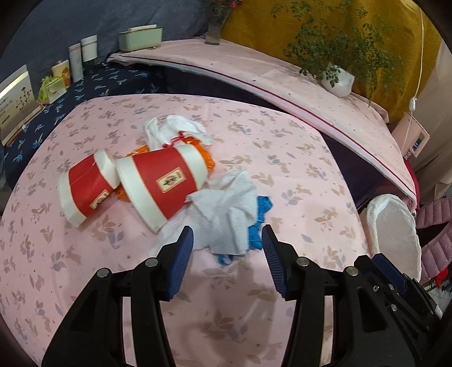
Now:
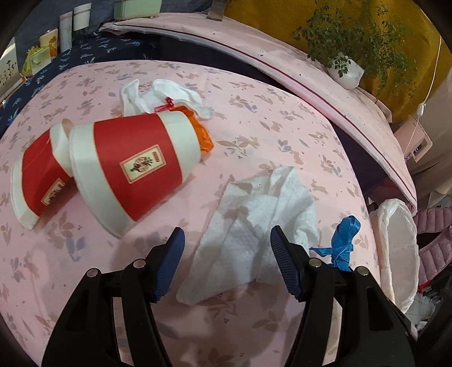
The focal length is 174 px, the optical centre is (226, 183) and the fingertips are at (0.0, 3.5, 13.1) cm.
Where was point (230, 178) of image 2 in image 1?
[229, 186]
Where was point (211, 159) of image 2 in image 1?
[215, 174]
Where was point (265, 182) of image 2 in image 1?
[256, 189]
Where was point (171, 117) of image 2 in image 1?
[185, 148]
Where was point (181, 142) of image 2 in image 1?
[193, 164]
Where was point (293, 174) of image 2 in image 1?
[280, 181]
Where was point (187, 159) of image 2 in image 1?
[198, 175]
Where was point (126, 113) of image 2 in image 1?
[151, 145]
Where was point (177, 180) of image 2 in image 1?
[193, 189]
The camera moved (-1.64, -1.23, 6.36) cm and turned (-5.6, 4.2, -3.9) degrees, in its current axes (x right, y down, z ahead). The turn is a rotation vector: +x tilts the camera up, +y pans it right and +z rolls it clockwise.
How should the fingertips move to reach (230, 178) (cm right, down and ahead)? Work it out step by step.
Match in image 1: (229, 186)
Lens distortion: small
Without the rotation = (229, 186) rotated by (5.6, -4.2, 3.9) degrees = (217, 169)
Disparity in x = 217 − 230 = -13 px
Pixels from centre = 217 − 226 = -9 px
Depth = (focal length × move right − pixels from centre × move ahead) / disparity = (174 × (-1.64) − (-9) × 6.36) / (-13) = (-285.36 − (-57.24)) / (-13) = -228.12 / (-13) = 17.5 cm
Right of the camera = (x − centre x) × depth / focal length = (230 − 226) × 17.5 / 174 = 0.4 cm
Down from the camera = (y − centre y) × depth / focal length = (178 − 183) × 17.5 / 174 = -0.5 cm
From the fingertips = (right, down, depth) − fingertips = (0.4, -0.5, 17.5) − (0.0, 3.5, 13.1) = (0.4, -4.0, 4.4) cm
Would the fingertips close on that exact spot? no
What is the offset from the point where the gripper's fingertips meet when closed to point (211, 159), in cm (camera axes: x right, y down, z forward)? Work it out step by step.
Match in image 1: (215, 174)
Lens distortion: small
Without the rotation = (215, 174) rotated by (5.6, -4.2, 3.9) degrees = (203, 155)
Disparity in x = 203 − 211 = -8 px, too small to triangulate
Estimated depth ≈ 17.3 cm
Right of the camera = (x − centre x) × depth / focal length = (211 − 226) × 17.3 / 174 = -1.5 cm
Down from the camera = (y − centre y) × depth / focal length = (159 − 183) × 17.3 / 174 = -2.4 cm
From the fingertips = (right, down, depth) − fingertips = (-1.5, -2.4, 17.3) − (0.0, 3.5, 13.1) = (-1.5, -5.9, 4.2) cm
Would the fingertips close on that exact spot? no
